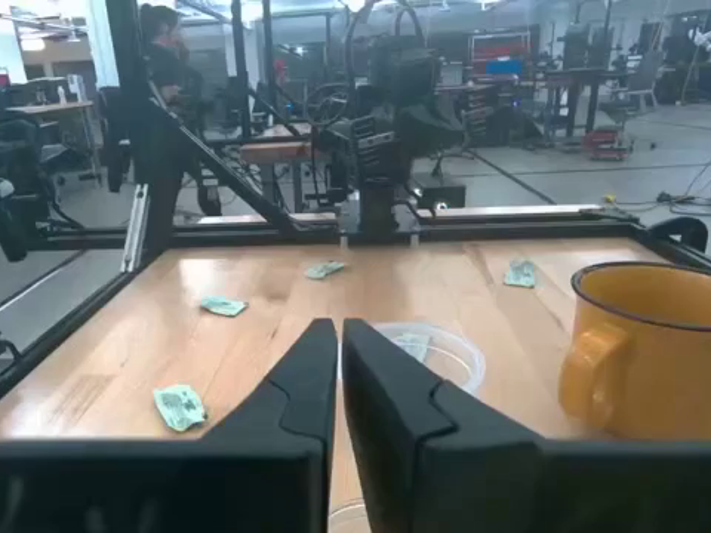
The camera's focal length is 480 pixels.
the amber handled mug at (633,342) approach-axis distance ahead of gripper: 0.16 metres
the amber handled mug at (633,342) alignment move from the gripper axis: right by 0.20 metres; down by 0.09 metres
